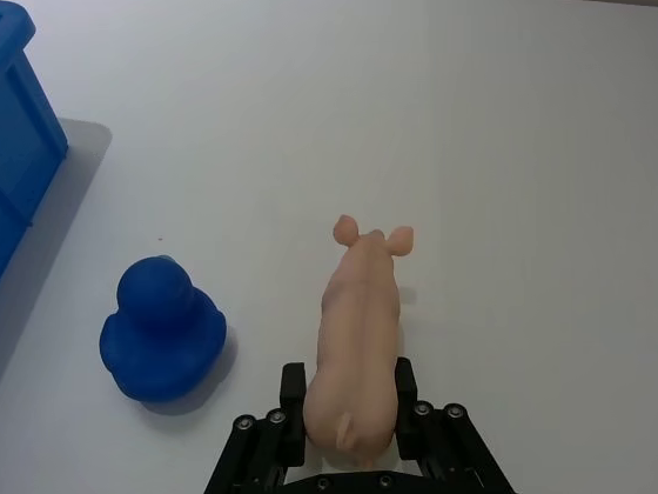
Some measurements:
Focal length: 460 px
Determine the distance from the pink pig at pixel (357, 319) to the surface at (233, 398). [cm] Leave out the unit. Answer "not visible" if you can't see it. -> 6.4
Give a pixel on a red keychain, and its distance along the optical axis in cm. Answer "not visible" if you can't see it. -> not visible
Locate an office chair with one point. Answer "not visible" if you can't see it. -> not visible
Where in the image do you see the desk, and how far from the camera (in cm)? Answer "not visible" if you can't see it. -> (548, 153), 28.3 centimetres
